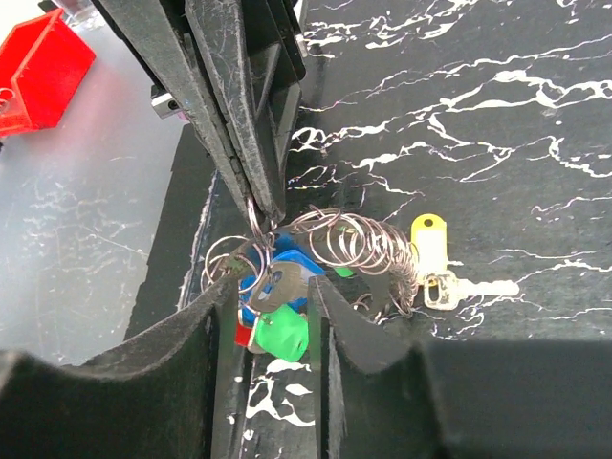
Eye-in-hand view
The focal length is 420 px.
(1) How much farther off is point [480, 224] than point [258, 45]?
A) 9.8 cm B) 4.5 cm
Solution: A
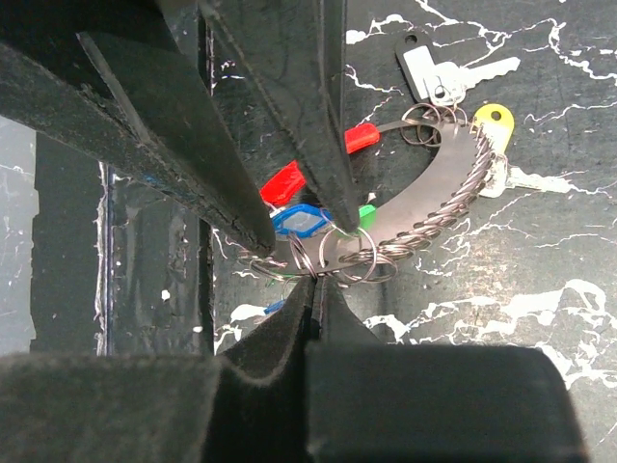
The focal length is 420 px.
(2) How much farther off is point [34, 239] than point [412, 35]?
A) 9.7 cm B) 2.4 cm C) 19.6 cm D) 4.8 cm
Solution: D
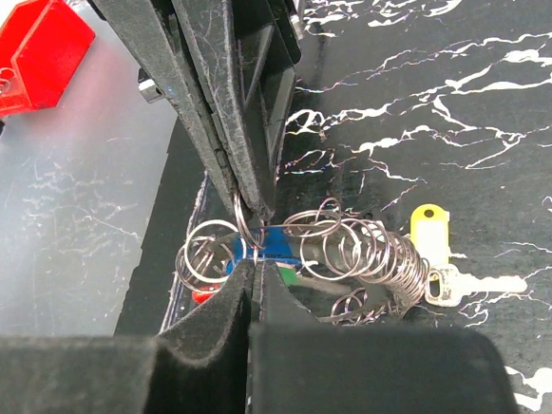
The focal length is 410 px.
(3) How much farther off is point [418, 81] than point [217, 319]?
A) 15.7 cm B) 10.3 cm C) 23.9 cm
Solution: C
